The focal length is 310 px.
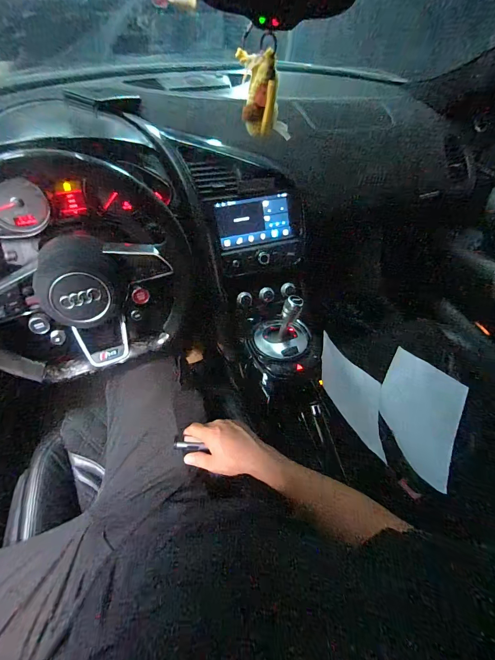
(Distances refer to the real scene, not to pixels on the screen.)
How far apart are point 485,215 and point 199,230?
72.6cm

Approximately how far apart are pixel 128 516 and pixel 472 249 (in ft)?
3.231

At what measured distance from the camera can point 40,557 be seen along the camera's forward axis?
1.597 feet

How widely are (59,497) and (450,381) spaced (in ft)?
3.088

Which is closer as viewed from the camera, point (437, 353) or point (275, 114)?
point (275, 114)

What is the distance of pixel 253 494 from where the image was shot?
0.473 metres

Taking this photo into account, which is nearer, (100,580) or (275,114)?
(100,580)

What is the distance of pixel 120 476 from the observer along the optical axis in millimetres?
551

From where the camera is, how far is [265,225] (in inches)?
28.79

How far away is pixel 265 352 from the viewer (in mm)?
726

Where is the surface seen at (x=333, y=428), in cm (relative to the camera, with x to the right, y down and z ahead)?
(16.2, 18.8, 60.6)

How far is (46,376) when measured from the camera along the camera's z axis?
0.511 meters

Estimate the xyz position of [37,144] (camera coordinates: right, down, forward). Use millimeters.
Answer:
(-341, -301, 494)

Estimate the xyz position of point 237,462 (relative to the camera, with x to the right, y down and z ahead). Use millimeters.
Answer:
(-17, 207, 494)

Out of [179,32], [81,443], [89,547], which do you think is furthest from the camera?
[179,32]

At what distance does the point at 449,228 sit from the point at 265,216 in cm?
51.3

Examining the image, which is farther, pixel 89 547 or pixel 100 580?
pixel 89 547

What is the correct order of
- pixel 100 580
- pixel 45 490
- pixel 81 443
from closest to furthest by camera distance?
pixel 100 580 < pixel 45 490 < pixel 81 443

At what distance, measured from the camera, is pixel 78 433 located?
0.701 metres

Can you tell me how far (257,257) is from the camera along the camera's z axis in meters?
0.733

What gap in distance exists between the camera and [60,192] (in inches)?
22.51

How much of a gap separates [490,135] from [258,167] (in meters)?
0.580

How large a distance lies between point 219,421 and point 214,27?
1066mm
